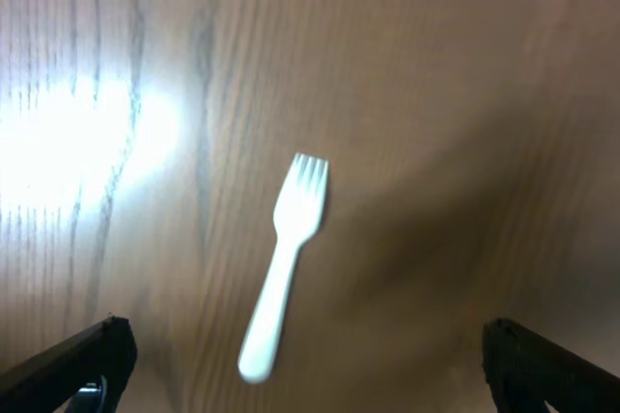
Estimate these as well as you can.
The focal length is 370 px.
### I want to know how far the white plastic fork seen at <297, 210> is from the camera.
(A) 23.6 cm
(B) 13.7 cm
(A)

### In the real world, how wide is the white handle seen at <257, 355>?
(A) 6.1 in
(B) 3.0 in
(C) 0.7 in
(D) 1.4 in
(C)

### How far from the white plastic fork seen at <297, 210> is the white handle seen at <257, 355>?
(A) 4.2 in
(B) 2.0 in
(A)

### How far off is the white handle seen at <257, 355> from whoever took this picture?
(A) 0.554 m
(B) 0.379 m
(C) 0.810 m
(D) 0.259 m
(D)

